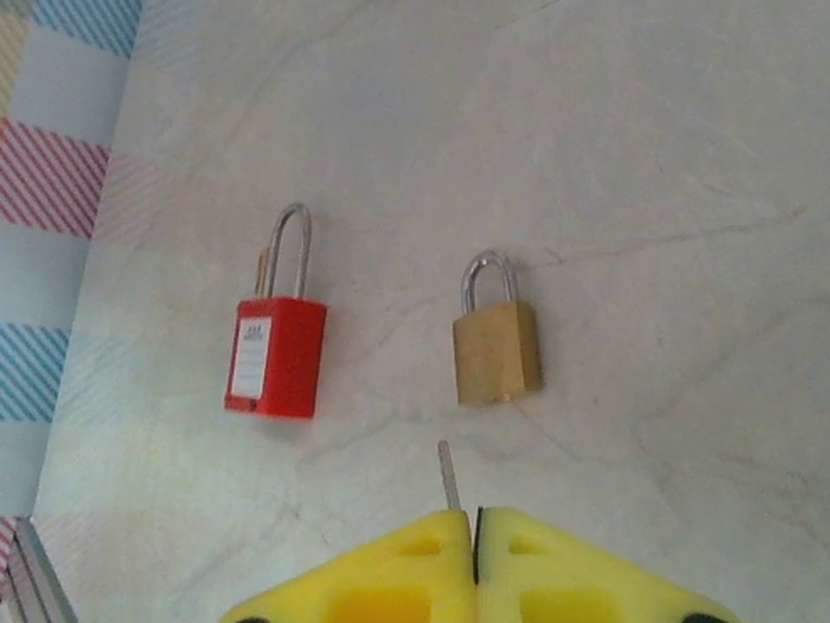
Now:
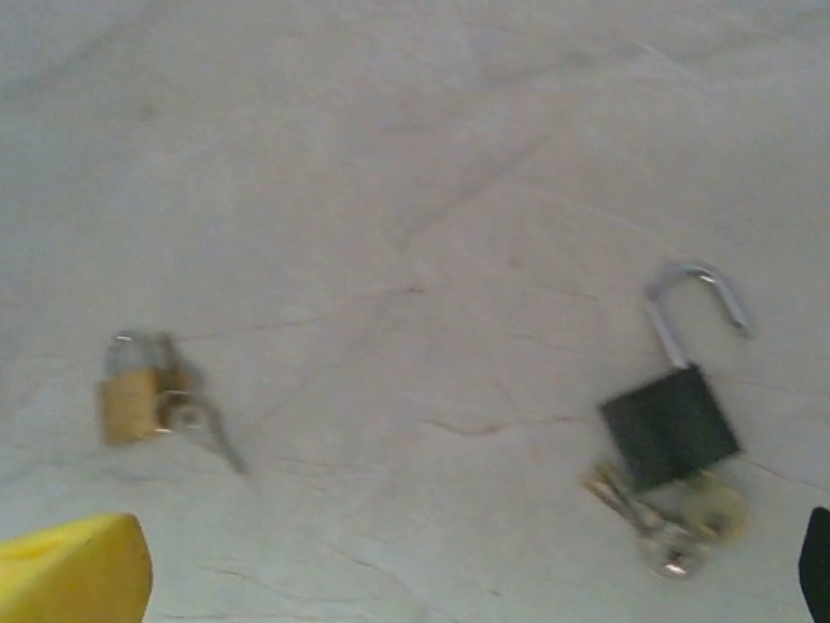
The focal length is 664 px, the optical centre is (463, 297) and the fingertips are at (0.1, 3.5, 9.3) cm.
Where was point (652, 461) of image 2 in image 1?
out of view
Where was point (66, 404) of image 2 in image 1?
[422, 347]
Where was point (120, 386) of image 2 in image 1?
[481, 325]
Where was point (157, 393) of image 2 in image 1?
[525, 335]
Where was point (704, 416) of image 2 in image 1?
out of view
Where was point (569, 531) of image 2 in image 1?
out of view
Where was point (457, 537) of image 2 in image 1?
out of view
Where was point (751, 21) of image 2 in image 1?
out of view
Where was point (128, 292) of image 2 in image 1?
[491, 201]
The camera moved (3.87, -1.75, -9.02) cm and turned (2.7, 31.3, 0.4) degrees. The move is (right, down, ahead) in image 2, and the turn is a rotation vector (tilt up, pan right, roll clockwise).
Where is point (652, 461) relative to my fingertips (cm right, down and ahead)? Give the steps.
Match in image 1: out of view, so can't triangulate
Depth: about 18.6 cm
Right of the camera = (x - centre x) * depth / focal length = (652 - 463) * 18.6 / 664 = 5.3 cm
Down from the camera = (y - centre y) * depth / focal length = (461 - 297) * 18.6 / 664 = 4.6 cm
Offset = (right, down, depth) - fingertips = (5.3, 4.6, 18.6) - (0.1, 3.5, 9.3) = (5.2, 1.1, 9.3) cm
Between the fingers? no
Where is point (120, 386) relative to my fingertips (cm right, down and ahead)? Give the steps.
Match in image 1: (481, 325)
Lens distortion: small, but the parallax is too slight for a reliable depth
Depth: about 24.6 cm
Right of the camera = (x - centre x) * depth / focal length = (120 - 463) * 24.6 / 664 = -12.7 cm
Down from the camera = (y - centre y) * depth / focal length = (386 - 297) * 24.6 / 664 = 3.3 cm
Offset = (right, down, depth) - fingertips = (-12.7, 3.3, 24.6) - (0.1, 3.5, 9.3) = (-12.8, -0.2, 15.3) cm
Between the fingers? no
